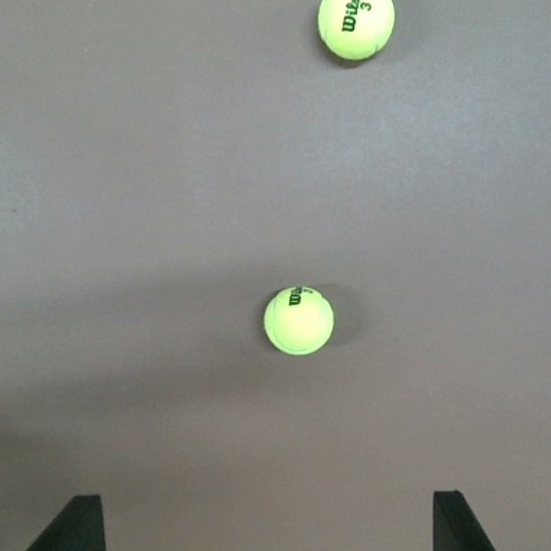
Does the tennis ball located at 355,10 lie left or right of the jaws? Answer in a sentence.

The side of the gripper that the tennis ball located at 355,10 is on is the right.

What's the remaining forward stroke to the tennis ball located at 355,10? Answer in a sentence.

In the pointing direction, the distance still to close between the jaws and the tennis ball located at 355,10 is 345 mm.

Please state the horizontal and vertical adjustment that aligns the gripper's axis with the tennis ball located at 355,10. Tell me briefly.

Move 56 mm to the right and 268 mm up.

